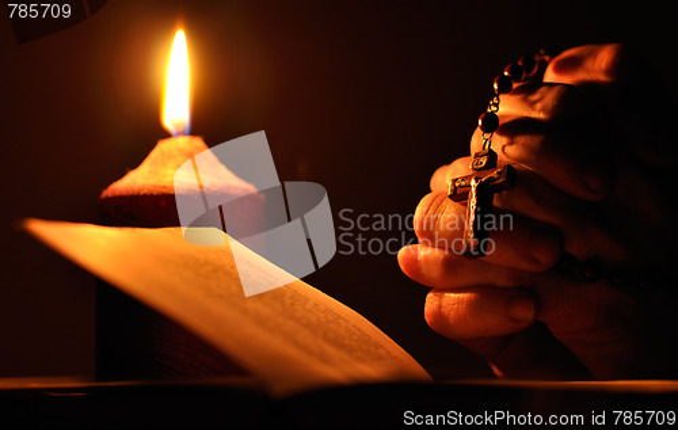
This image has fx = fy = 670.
How much distance separates the camera from the metal crucifix at (x=480, y=198) in cm?
Answer:
26.2
The book page at (x=231, y=318) or the lit candle at (x=156, y=206): which one is farther away from the camera?
Answer:
lit candle
How long is the lit candle at (x=156, y=206) at its longest point in cm?
Answer:
11.9
Quick question, how long is the metal crucifix at (x=480, y=198) in cm?
Answer:
4.3
